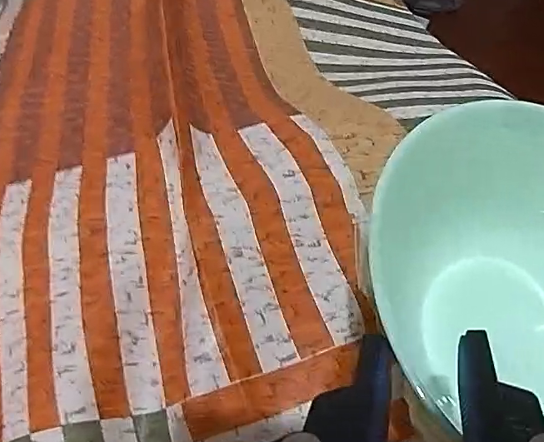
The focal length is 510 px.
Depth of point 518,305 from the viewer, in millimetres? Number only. 164
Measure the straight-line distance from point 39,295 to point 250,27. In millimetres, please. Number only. 200
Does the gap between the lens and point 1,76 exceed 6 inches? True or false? true
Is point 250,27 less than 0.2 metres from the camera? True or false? false
